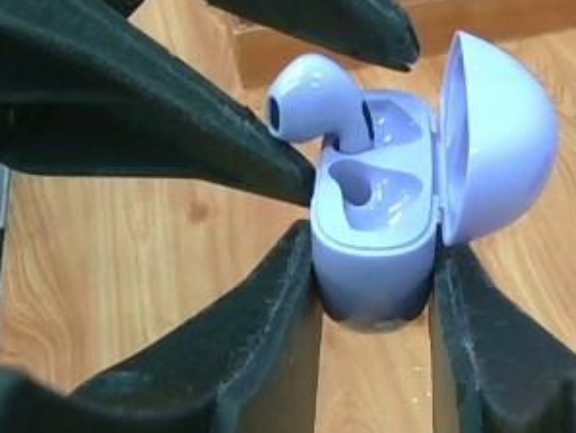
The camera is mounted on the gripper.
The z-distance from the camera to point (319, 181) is one hundred twenty-seven millimetres.
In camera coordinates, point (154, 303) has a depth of four hundred forty-two millimetres.
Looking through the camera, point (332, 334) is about four hundred thirteen millimetres away.
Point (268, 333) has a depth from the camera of ninety-four millimetres.
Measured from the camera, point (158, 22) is six hundred fifty-three millimetres away.
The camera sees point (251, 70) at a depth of five hundred sixty-six millimetres.
